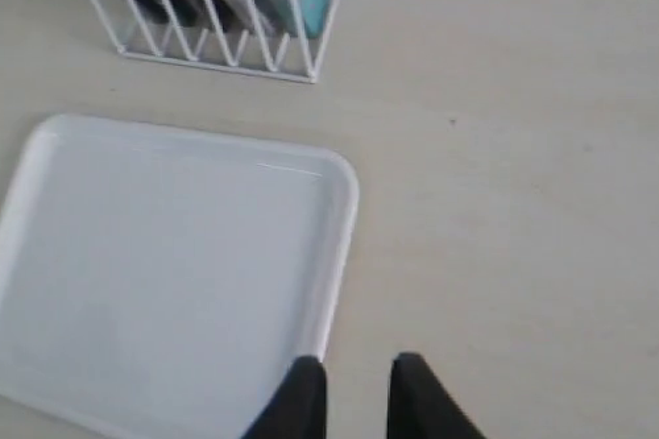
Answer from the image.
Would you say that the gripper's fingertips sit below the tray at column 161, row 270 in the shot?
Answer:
Yes.
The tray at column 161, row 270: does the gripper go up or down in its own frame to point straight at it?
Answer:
You'd move down.
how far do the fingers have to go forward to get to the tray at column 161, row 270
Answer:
Roughly 27.7 centimetres ahead of the tips.
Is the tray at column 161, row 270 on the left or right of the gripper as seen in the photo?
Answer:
The tray at column 161, row 270? left.
